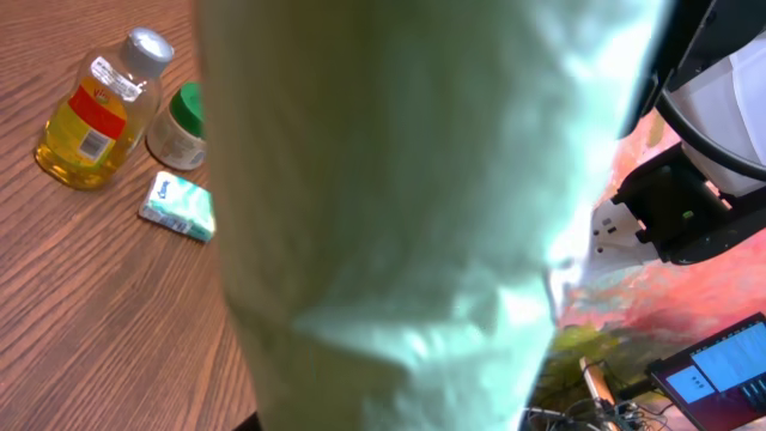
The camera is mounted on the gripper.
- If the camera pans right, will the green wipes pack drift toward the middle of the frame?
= no
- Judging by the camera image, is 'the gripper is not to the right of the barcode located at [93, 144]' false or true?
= false
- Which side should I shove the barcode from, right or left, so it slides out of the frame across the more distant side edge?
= left
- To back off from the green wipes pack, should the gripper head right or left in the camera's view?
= right
